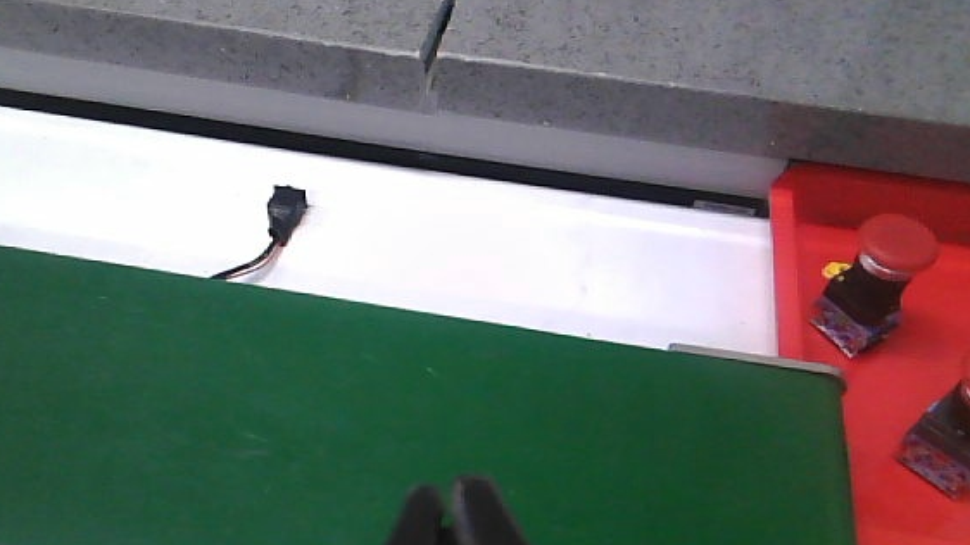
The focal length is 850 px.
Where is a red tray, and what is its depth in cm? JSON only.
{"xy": [820, 204], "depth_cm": 51.9}
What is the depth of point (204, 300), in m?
0.406
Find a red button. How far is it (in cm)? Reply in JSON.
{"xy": [898, 242], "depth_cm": 42.1}
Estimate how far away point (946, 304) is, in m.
0.493
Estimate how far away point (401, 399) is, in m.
0.373
